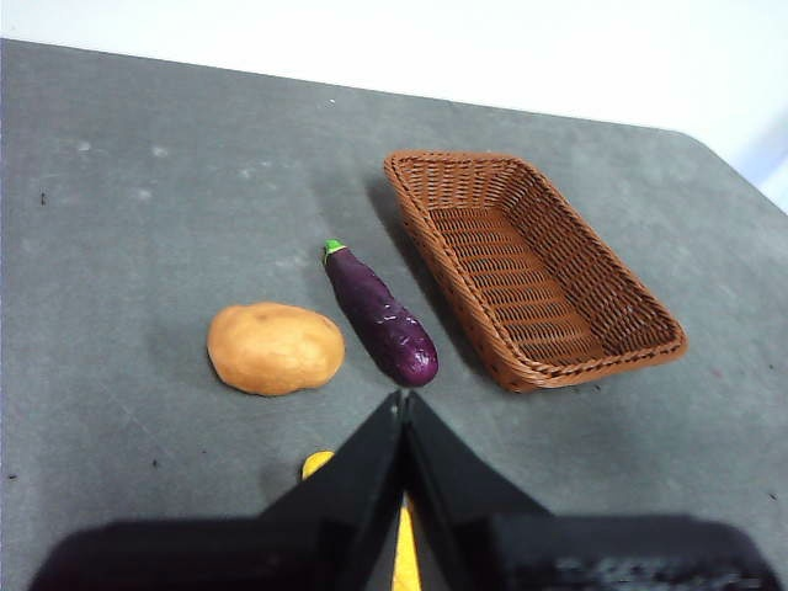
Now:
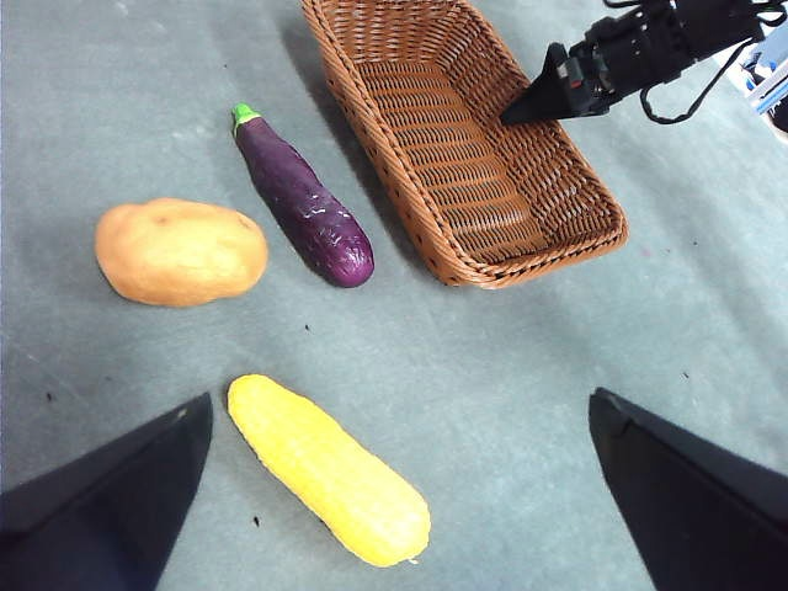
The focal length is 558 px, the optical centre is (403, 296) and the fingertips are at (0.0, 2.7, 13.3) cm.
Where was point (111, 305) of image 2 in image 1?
[214, 392]
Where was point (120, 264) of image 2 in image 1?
[225, 351]
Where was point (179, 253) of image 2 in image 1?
[273, 342]
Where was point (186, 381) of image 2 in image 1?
[268, 459]
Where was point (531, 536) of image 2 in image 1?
out of view
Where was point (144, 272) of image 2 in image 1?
[244, 358]
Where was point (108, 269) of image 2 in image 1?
[216, 356]
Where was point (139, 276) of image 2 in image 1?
[239, 362]
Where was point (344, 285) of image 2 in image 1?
[410, 383]
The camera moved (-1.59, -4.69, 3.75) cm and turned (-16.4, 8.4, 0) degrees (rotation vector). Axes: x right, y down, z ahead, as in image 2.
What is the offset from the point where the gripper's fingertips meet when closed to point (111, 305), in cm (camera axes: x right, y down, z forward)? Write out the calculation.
Match in image 1: (214, 392)
Lens distortion: small
Corrected for the turn = (214, 392) rotated by (16.4, -8.4, 0) degrees = (119, 232)
Parallax in y = 232 - 305 = -73 px
Pixels from centre = 232 - 296 = -64 px
Depth = (focal length * move down - pixels from centre * move ahead) / parallax = (558 * (-4.69) - (-64) * 3.75) / (-73) = (-2617.02 - (-240)) / (-73) = -2377.02 / (-73) = 32.6 cm
Right of the camera ≈ -16.9 cm
Down from the camera ≈ 0.5 cm
Offset = (right, down, depth) - fingertips = (-16.9, 0.5, 32.6) - (0.0, 2.7, 13.3) = (-16.9, -2.2, 19.3) cm
Would the fingertips close on that exact spot? no
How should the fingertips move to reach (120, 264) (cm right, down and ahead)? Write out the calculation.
Match in image 1: (225, 351)
Lens distortion: small
Corrected for the turn = (225, 351) rotated by (16.4, -8.4, 0) degrees = (126, 188)
Parallax in y = 188 - 264 = -76 px
Pixels from centre = 188 - 296 = -108 px
Depth = (focal length * move down - pixels from centre * move ahead) / parallax = (558 * (-4.69) - (-108) * 3.75) / (-76) = (-2617.02 - (-405)) / (-76) = -2212.02 / (-76) = 29.1 cm
Right of the camera = (x - centre x) * depth / focal length = (120 - 403) * 29.1 / 558 = -14.8 cm
Down from the camera = (y - centre y) * depth / focal length = (264 - 296) * 29.1 / 558 = -1.7 cm
Offset = (right, down, depth) - fingertips = (-14.8, -1.7, 29.1) - (0.0, 2.7, 13.3) = (-14.8, -4.4, 15.8) cm
Would the fingertips close on that exact spot? no
